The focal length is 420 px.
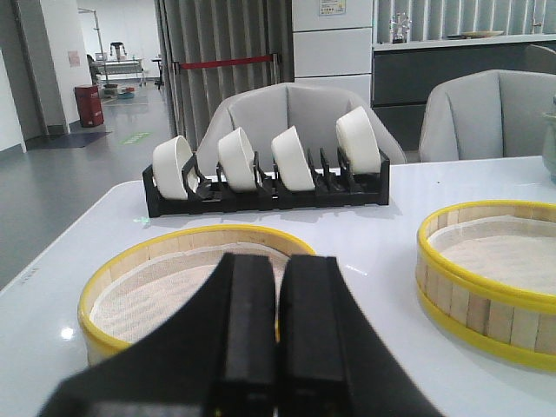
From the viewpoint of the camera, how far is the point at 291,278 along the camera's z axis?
10.3 centimetres

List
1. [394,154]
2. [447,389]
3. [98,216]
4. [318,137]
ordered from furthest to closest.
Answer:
[318,137], [394,154], [98,216], [447,389]

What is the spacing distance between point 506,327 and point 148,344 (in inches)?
14.15

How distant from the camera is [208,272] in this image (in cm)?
48.1

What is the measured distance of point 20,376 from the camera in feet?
1.238

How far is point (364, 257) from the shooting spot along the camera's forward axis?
0.545 metres

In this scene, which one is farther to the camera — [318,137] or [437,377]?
[318,137]

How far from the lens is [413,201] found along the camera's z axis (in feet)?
2.342

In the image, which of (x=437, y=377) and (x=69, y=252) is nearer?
(x=437, y=377)

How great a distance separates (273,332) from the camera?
85mm

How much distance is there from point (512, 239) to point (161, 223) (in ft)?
1.637

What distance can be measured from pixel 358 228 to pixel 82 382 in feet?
1.915

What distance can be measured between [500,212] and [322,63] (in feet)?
9.305

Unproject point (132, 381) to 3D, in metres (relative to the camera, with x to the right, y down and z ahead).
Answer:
(-0.022, 0.029, 0.064)

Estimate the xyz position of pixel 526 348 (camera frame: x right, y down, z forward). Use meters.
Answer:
(0.201, 0.130, 0.348)

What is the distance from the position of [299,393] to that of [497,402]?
1.051 ft

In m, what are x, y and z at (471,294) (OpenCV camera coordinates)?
(0.165, 0.091, 0.367)

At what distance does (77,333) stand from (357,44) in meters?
3.038

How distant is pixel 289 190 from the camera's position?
71.5 cm

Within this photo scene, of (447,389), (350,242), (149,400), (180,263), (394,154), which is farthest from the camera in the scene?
(394,154)

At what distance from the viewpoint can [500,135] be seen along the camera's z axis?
1.071m

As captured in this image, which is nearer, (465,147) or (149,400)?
(149,400)

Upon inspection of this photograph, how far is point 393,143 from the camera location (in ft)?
3.097
